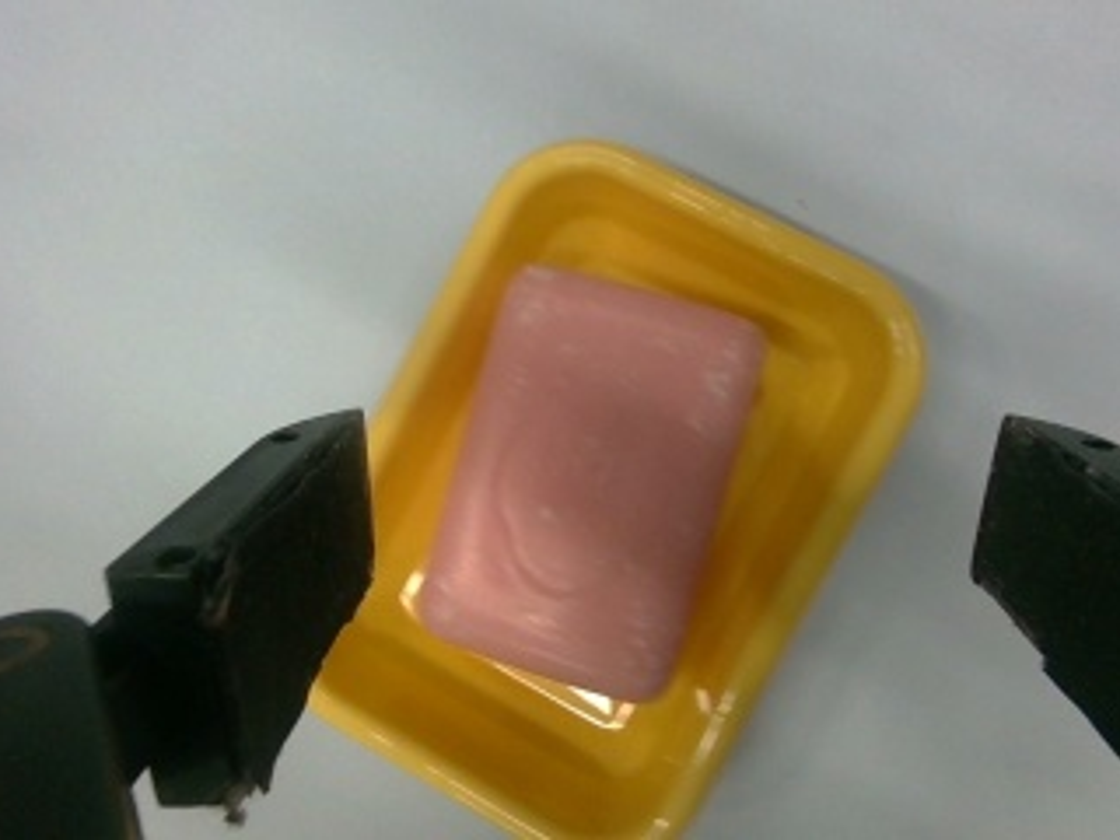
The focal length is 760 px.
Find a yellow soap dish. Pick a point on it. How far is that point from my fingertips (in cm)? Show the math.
Where the fingertips would meet: pixel (657, 463), depth ≈ 11.2 cm
Yellow soap dish: pixel (568, 761), depth ≈ 16.2 cm
Ahead = object depth - fingertip depth = 16.2 - 11.2 = 5.0 cm
Right of the fingertips ≈ -1.5 cm
Down from the fingertips ≈ 6.7 cm
Distance = sqrt(ahead^2 + right^2 + down^2) = sqrt(5.0^2 + (-1.5)^2 + 6.7^2) = 8.5 cm
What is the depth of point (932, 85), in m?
0.18
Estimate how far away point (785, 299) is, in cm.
15.9
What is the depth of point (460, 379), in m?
0.16
